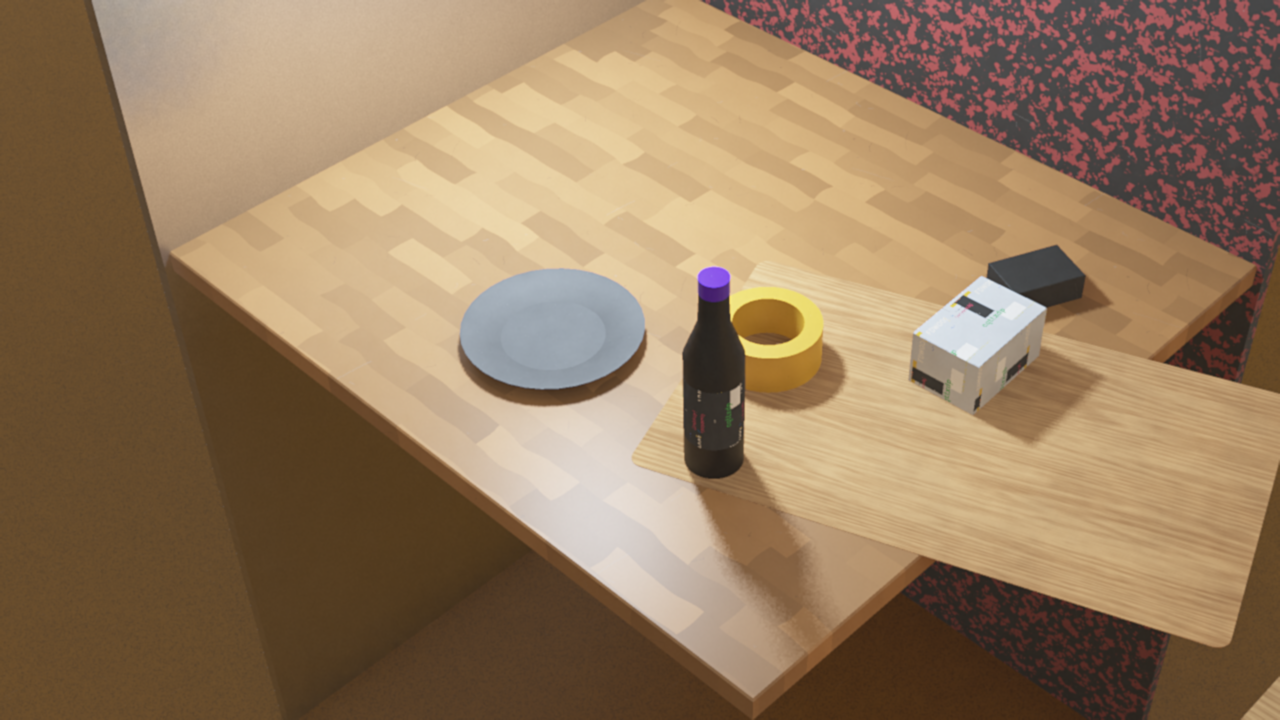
[request] distance the spot at (129,522) and the box seen at (1040,276)
Answer in feet. Tell me briefly.
[reply] About 5.6 ft, straight-line.
[request] The plate seen at (552,328) is how far from the camera, in feet? Tell me briefly.
[reply] About 6.1 ft.
[request] Next: the spot at (419,5) or the spot at (757,383), which is closer to the camera? Tell me briefly.
[reply] The spot at (757,383) is closest.
[request] Compare the box seen at (1040,276) with the spot at (129,522): which one is closer to the camera? Tell me briefly.
[reply] The box seen at (1040,276) is in front.
